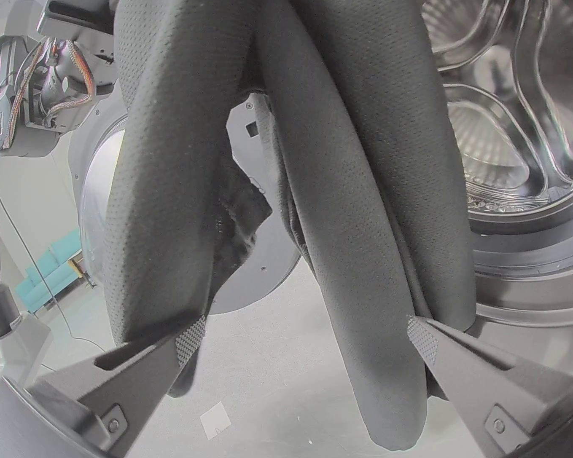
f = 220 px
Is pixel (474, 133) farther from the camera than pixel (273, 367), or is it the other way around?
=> Pixel (273, 367)
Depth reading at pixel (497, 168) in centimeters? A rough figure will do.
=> About 31 cm
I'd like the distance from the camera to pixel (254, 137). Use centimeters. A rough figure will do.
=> About 26 cm
